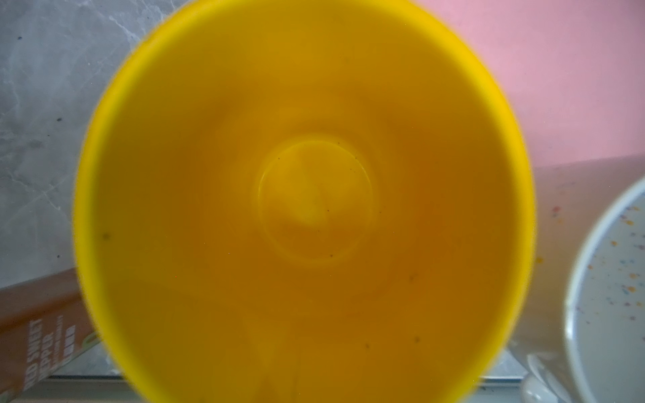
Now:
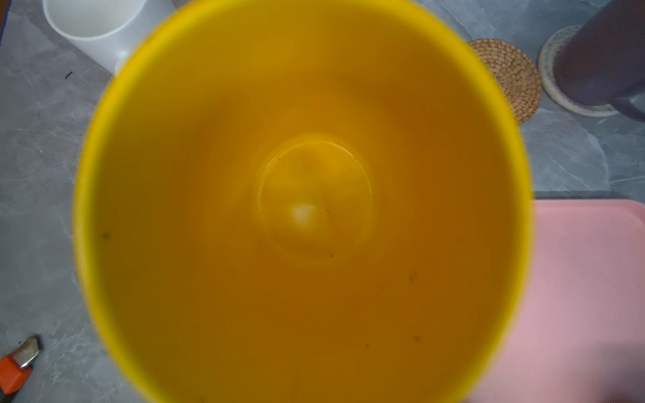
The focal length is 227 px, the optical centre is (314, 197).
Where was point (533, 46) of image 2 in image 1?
out of view
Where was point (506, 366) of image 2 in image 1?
[573, 124]
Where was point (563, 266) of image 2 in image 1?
out of view
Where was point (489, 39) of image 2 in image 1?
out of view
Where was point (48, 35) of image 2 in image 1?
out of view
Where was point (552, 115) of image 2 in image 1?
out of view
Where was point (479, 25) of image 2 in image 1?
out of view
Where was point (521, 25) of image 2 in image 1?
out of view
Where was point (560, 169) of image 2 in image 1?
out of view
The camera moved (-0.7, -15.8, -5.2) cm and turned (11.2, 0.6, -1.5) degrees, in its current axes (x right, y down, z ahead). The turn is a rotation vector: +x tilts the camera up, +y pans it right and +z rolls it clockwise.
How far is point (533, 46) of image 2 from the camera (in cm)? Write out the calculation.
In image 1: out of view, so can't triangulate
Depth by eye ≈ 26.8 cm
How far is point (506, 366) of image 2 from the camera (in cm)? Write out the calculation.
In image 1: (573, 124)
Lens distortion: small, but non-square pixels can throw off triangulation
Depth by eye ≈ 21.0 cm
